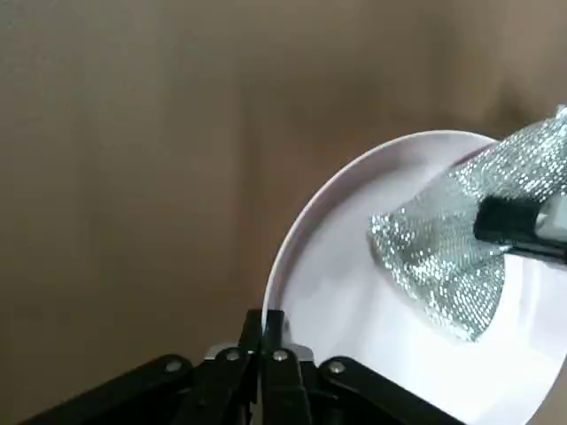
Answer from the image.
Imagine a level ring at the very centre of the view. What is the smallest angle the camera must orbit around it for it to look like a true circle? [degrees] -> 17°
